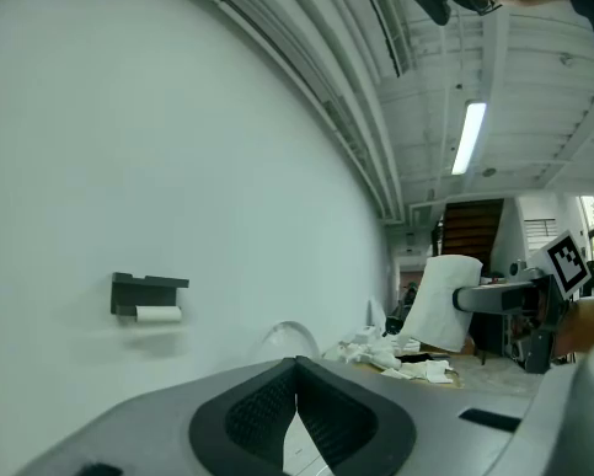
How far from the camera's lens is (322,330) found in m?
1.14

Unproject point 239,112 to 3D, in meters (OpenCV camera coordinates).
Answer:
(-0.255, -0.585, 0.771)

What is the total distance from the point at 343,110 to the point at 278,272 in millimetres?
1633

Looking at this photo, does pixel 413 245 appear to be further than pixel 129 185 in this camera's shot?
Yes

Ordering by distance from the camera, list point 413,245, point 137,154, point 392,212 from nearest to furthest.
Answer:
point 137,154 → point 392,212 → point 413,245

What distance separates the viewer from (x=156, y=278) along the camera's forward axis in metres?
0.36

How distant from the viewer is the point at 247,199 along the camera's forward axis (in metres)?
0.75

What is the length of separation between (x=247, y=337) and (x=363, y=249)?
1891 mm

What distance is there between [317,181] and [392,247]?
399.5cm

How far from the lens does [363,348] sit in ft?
3.65

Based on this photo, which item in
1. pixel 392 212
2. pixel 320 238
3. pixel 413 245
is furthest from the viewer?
pixel 413 245

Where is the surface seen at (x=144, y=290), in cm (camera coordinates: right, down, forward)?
(-40.1, 12.8, 38.8)

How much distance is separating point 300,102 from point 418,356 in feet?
6.65

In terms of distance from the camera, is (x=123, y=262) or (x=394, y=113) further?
(x=394, y=113)

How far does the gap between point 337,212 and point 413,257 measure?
3.85 metres

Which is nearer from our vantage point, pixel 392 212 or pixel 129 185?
pixel 129 185

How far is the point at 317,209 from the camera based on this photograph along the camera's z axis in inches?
50.52

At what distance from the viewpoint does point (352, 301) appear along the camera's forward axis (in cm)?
169.7

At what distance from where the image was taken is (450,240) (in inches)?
141.34

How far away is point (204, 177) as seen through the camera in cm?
59.2

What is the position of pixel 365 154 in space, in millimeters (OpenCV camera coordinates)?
(820, -1014, 2130)

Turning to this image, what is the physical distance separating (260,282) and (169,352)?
0.43 m

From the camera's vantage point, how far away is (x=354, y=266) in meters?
1.86
